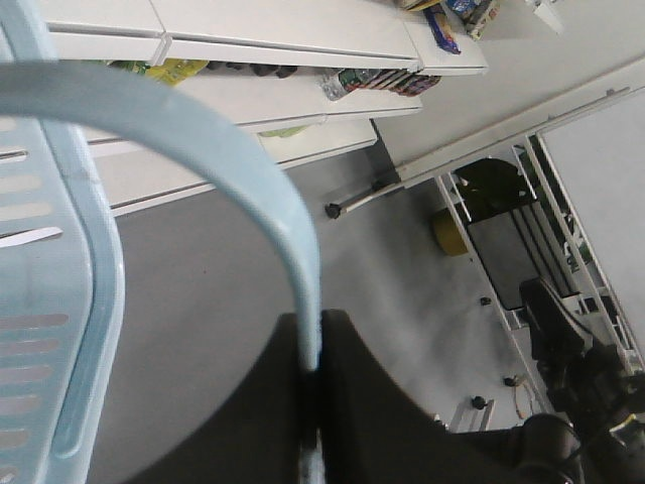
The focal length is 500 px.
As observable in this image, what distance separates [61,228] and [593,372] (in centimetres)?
45.1

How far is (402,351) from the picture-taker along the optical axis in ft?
6.72

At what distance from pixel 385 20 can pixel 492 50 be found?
1.05m

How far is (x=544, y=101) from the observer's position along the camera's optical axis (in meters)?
2.12

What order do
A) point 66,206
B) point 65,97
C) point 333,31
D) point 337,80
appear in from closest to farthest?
point 65,97, point 66,206, point 333,31, point 337,80

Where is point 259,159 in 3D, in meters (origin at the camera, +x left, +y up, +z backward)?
(0.009, 0.012, -0.092)

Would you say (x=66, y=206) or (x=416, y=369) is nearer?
(x=66, y=206)

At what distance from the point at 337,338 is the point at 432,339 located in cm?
231.1

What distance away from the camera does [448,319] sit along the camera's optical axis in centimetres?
248.1

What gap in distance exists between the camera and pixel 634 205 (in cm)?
176.2

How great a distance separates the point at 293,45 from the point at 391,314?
1.53 meters

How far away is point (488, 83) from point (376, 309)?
45.14 inches

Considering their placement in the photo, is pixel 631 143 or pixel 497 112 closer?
pixel 631 143

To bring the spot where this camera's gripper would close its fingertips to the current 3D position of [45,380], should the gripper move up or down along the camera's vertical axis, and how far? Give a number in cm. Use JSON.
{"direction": "down", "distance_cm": 4.7}

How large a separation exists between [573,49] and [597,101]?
38.6 centimetres

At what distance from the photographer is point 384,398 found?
0.08m

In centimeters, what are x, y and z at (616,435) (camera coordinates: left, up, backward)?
(-27.9, -19.3, -45.6)

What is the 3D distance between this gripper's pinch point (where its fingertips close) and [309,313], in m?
0.03

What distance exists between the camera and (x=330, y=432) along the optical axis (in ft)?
0.29

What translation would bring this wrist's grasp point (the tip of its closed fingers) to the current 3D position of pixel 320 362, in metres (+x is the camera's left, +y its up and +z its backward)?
(-0.002, 0.001, 0.017)

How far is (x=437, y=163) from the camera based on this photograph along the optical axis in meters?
2.45

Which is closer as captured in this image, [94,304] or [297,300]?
[297,300]

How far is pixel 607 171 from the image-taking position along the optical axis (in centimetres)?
178.4

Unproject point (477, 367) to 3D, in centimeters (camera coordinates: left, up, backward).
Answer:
(-84.0, -72.5, -252.3)

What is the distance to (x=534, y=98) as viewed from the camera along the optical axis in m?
2.17

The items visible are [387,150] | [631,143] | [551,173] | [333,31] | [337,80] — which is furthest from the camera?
[387,150]

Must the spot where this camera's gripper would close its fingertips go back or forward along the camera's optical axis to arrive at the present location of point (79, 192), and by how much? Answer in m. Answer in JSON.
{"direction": "forward", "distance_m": 0.141}
